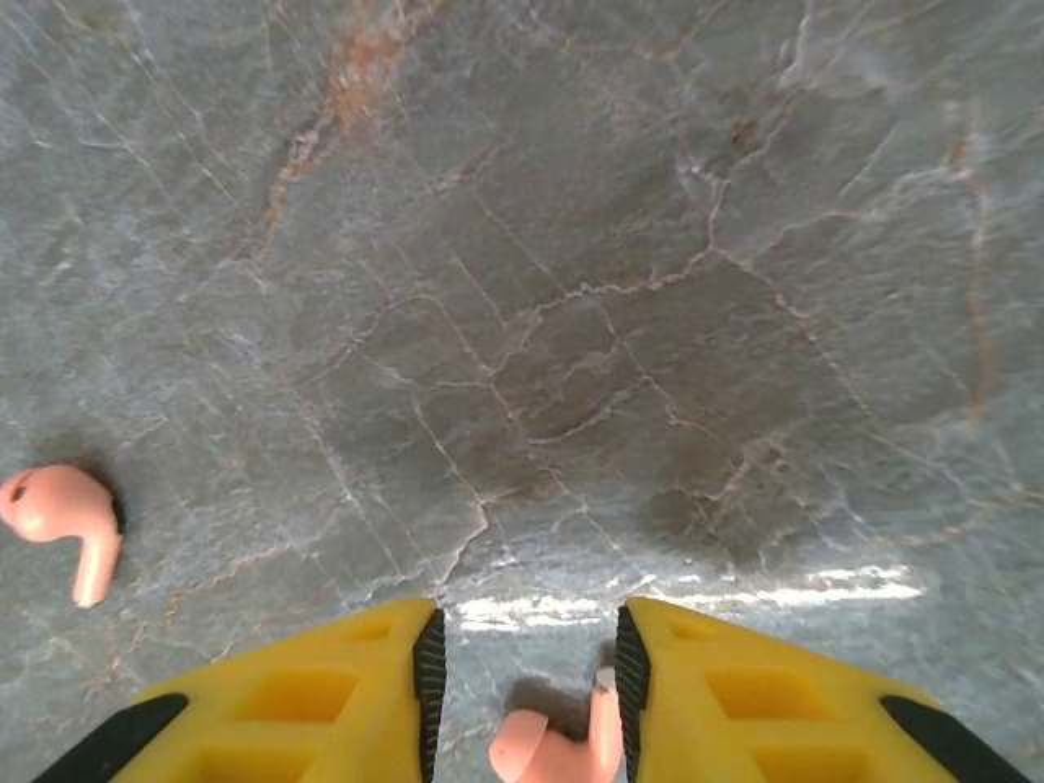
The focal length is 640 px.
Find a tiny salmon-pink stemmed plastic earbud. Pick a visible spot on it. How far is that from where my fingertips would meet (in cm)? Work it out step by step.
Where the fingertips would meet: pixel (531, 626), depth: about 9.3 cm
Tiny salmon-pink stemmed plastic earbud: pixel (49, 504), depth: about 12.3 cm
Ahead = object depth - fingertip depth = 12.3 - 9.3 = 3.0 cm
Right of the fingertips: about -9.3 cm
Down from the fingertips: about -1.2 cm
Distance = sqrt(ahead^2 + right^2 + down^2) = sqrt(3.0^2 + (-9.3)^2 + (-1.2)^2) = 9.8 cm
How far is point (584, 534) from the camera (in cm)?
10.9
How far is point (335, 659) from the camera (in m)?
0.07
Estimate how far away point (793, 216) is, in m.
0.09
